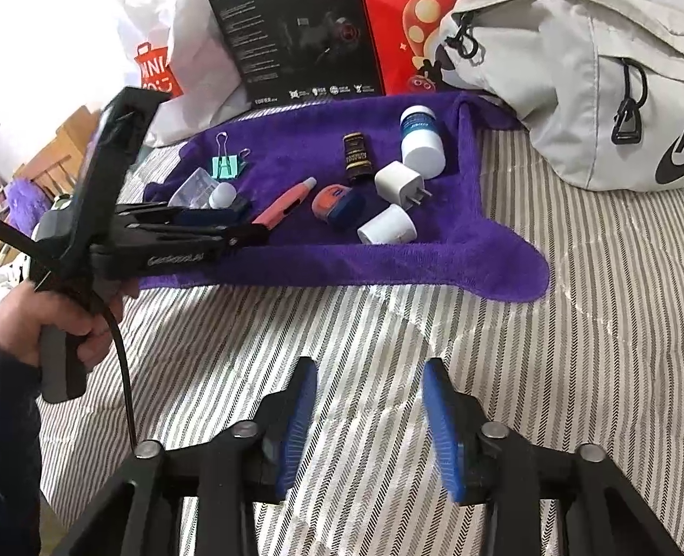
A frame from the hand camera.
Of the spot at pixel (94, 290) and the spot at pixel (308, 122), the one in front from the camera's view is the spot at pixel (94, 290).
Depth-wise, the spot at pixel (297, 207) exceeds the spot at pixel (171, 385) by 0.064 m.
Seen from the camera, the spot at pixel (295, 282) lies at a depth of 0.241 m.
